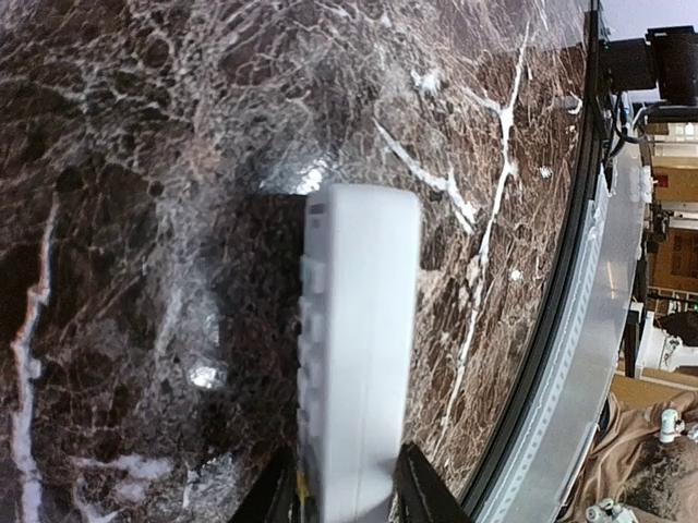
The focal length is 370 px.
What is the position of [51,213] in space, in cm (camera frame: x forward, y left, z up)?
(6.3, 6.1, 1.1)

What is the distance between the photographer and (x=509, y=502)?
0.261 metres

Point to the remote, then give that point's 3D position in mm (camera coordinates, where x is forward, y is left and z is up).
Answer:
(360, 348), at (78, -4, -18)

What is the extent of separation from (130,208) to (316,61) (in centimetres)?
6.8

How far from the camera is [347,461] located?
78 millimetres

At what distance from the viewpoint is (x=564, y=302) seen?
0.265 metres

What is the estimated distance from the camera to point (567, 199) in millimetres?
250

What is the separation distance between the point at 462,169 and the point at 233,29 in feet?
0.353

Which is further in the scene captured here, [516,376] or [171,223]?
[516,376]

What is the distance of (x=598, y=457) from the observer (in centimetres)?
63.6

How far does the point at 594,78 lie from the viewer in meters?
0.289

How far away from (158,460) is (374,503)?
5.8cm

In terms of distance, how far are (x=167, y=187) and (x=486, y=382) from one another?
18.4 cm

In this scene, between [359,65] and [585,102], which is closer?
[359,65]

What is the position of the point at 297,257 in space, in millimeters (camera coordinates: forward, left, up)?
(104, 12, 1)

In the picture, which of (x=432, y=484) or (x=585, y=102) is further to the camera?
(x=585, y=102)

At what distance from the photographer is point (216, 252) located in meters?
0.089

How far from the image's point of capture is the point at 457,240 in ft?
0.503
